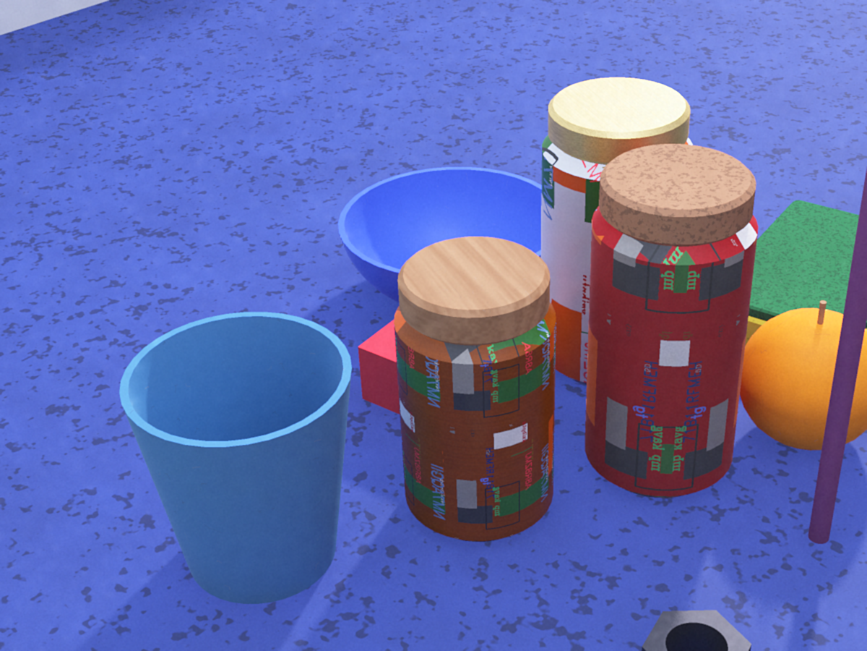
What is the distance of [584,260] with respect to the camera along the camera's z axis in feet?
1.828

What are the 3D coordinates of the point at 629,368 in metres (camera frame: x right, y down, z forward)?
(0.074, 0.016, 0.497)

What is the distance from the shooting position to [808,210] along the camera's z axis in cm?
67.9

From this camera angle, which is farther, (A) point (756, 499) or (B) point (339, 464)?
(A) point (756, 499)

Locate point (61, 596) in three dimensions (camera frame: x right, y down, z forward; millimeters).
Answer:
(-142, 103, 500)

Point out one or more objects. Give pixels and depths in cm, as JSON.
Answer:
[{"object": "jar", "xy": [476, 387], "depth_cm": 46.7}]

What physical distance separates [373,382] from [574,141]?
0.141 meters

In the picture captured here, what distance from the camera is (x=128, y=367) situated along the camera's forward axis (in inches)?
18.72

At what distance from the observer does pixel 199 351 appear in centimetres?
50.2

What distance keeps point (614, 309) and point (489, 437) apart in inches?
2.64

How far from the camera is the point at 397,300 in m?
0.638

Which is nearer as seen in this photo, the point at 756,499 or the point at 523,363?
the point at 523,363

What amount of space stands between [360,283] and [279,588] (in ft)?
0.746

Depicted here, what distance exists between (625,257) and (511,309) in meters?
0.050

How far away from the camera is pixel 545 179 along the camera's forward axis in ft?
1.835

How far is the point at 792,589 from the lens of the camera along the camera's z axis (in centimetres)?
48.8

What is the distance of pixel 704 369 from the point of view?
1.616 feet

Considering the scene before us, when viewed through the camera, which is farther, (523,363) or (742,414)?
(742,414)
